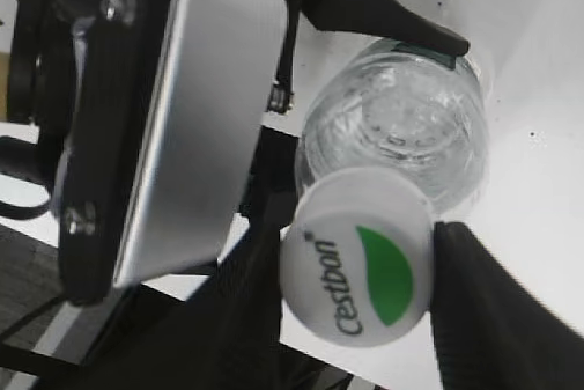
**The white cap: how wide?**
About 2.9 cm

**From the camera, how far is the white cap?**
About 10.6 cm

